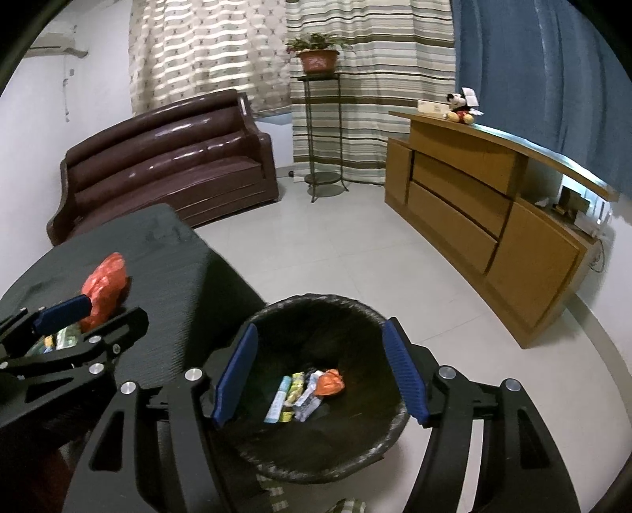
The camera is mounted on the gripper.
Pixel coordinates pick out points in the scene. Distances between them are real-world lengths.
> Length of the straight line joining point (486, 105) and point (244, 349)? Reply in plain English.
Approximately 165.9 cm.
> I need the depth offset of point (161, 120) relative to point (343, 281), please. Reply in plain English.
It's 35.0 cm farther away.
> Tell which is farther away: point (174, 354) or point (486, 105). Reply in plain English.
The more distant is point (486, 105).
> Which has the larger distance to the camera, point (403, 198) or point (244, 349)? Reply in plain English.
Probably point (403, 198).
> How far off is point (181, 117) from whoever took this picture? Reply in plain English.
Depth: 152.0 cm.
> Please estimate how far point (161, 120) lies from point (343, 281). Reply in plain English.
~196.7 cm
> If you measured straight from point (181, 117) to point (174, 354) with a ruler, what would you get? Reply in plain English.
Roughly 218.2 cm.
